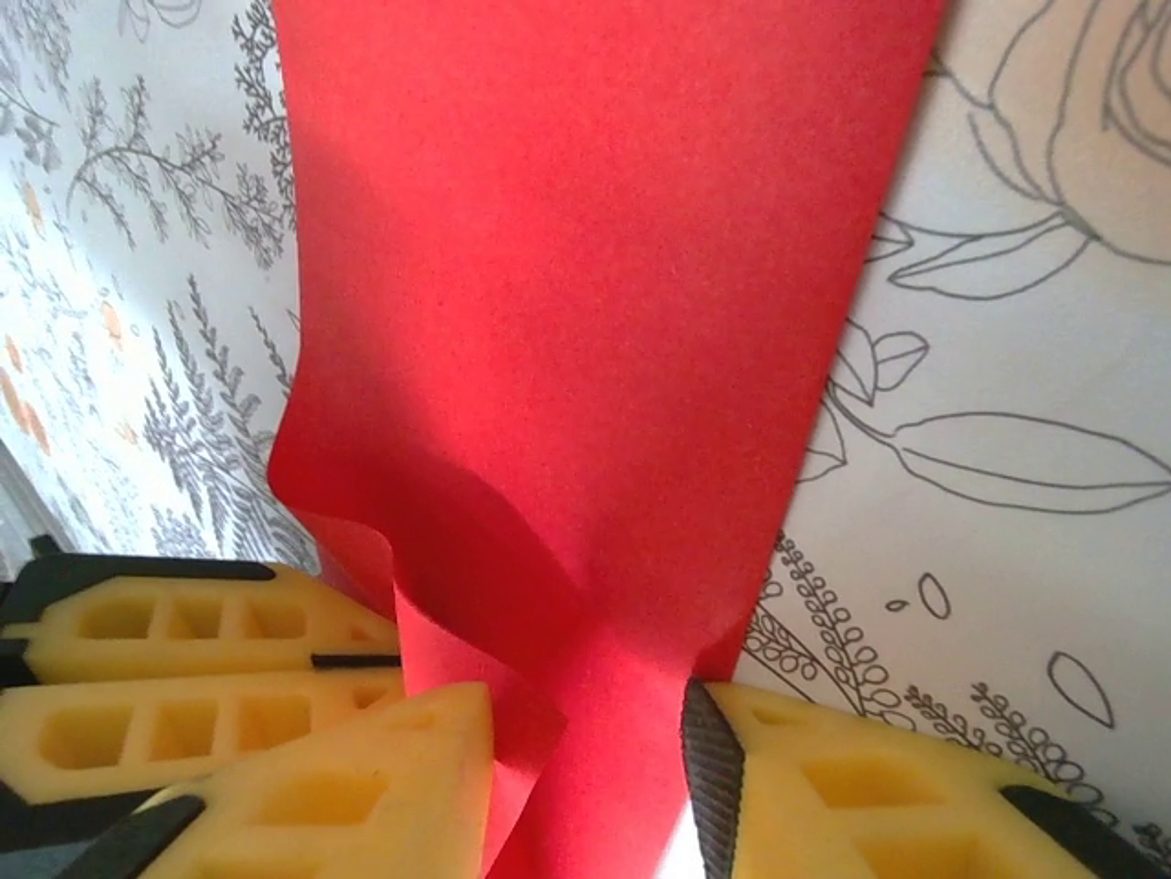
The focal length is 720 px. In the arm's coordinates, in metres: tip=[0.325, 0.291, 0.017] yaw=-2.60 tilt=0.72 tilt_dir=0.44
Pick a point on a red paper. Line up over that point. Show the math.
Red paper: at (588, 218)
Where the gripper would land: (627, 688)
Offset right in the picture: about -0.006 m
Offset up in the picture: about 0.061 m
Picture right, in the arm's axes = (cos(yaw), sin(yaw)) = (cos(-2.60), sin(-2.60)) = (-0.857, -0.516)
Picture up, in the arm's axes = (-sin(yaw), cos(yaw)) = (0.516, -0.857)
Move = offset right * picture right + offset up * picture up = -0.006 * (-0.857, -0.516) + 0.061 * (0.516, -0.857) = (0.037, -0.049) m
Target = tip + move = (0.325, 0.291) + (0.037, -0.049) = (0.362, 0.242) m
Length of the move = sqrt(0.037^2 + (-0.049)^2) = 0.061 m
Lined up before the move (within 0.02 m)? 0.061 >= 0.02, so no
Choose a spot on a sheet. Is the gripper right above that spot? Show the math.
Sheet: at (965, 590)
Where the gripper would land: (627, 688)
Offset right in the picture: about 0.037 m
Offset up in the picture: about 0.030 m
Picture right, in the arm's axes = (cos(yaw), sin(yaw)) = (cos(-2.60), sin(-2.60)) = (-0.857, -0.516)
Picture up, in the arm's axes = (-sin(yaw), cos(yaw)) = (0.516, -0.857)
Move = offset right * picture right + offset up * picture up = 0.037 * (-0.857, -0.516) + 0.030 * (0.516, -0.857) = (-0.016, -0.045) m
Target = tip + move = (0.325, 0.291) + (-0.016, -0.045) = (0.309, 0.246) m
Length of the move = sqrt((-0.016)^2 + (-0.045)^2) = 0.048 m
Lined up (within 0.02 m)? 0.048 >= 0.02, so no
